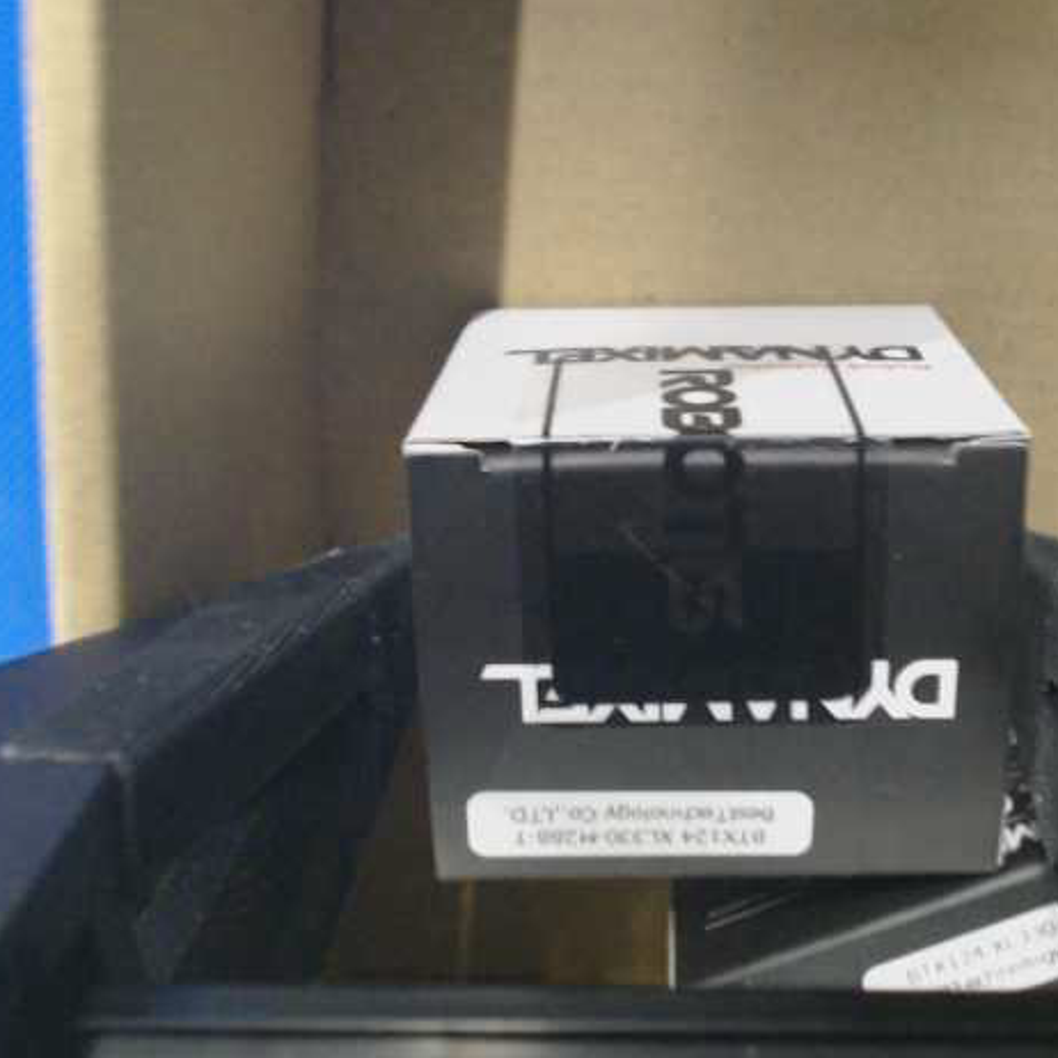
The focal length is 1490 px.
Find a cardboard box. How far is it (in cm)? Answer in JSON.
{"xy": [717, 537], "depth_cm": 13.9}
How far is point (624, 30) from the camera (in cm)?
17.3
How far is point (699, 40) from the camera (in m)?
0.173
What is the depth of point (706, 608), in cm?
14.1
